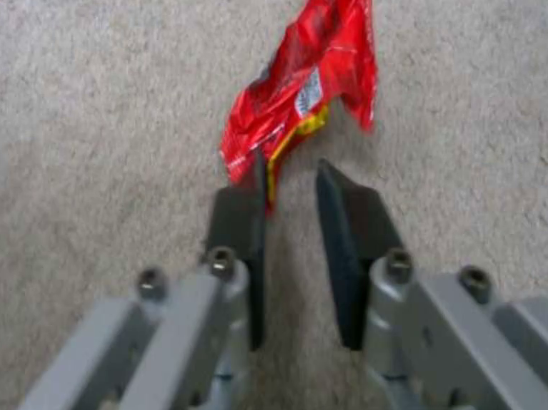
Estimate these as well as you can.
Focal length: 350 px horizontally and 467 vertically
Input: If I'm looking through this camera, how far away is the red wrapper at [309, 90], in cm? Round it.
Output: Roughly 12 cm.
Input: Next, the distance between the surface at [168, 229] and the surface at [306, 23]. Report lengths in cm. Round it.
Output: Roughly 8 cm.
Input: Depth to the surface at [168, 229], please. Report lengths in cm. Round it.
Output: Roughly 13 cm.
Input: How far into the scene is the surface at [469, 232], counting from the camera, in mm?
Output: Roughly 138 mm.
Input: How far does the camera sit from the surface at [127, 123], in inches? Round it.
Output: Roughly 6 in.
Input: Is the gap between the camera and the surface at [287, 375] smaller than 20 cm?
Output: Yes.
